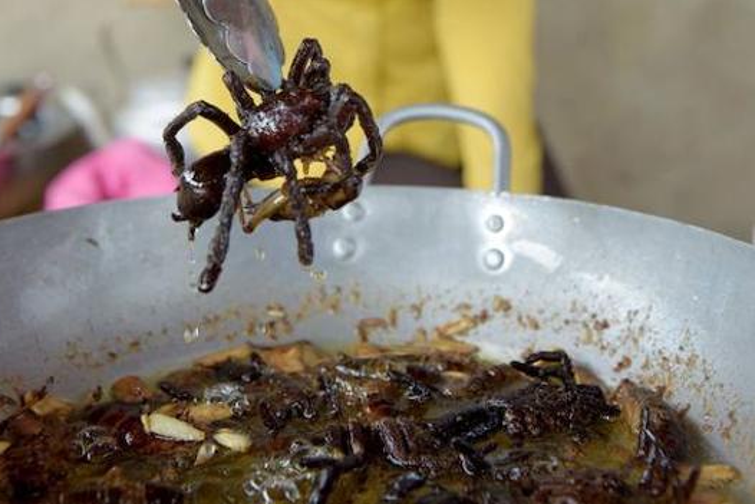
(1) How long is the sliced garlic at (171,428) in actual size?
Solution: 2.2 cm
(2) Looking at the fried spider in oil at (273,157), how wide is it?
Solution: 6.4 cm
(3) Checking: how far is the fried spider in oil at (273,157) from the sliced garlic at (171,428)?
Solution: 11.6 cm
